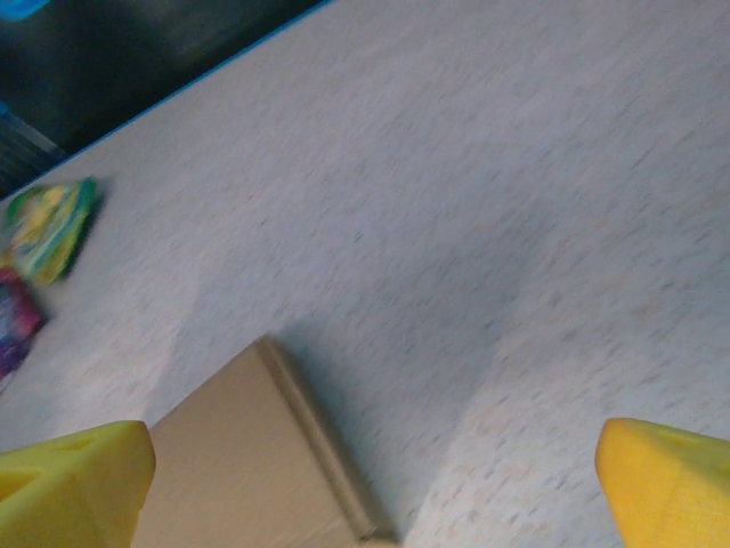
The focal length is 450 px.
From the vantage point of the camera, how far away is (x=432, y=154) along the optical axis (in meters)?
0.36

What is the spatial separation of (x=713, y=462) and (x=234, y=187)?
0.43 meters

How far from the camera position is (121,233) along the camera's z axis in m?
0.49

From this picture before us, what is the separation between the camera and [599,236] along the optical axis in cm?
27.6

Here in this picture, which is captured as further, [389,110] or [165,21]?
[165,21]

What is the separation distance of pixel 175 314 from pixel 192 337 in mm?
36

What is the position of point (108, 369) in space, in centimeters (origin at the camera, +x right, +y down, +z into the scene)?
(-23.3, 8.2, 40.1)

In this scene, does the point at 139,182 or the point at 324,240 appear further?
the point at 139,182

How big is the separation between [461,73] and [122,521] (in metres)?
0.40

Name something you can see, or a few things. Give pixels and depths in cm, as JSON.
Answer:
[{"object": "paper box", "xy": [251, 457], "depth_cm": 25.9}]

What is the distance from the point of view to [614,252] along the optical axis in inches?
10.55

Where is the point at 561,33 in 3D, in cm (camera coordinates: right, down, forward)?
(15.9, -20.0, 36.1)

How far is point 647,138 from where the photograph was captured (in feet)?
0.96

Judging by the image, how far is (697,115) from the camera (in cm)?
28.5

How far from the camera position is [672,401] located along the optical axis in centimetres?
22.4

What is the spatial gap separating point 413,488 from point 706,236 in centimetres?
22.0

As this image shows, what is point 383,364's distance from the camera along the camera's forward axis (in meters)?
0.30
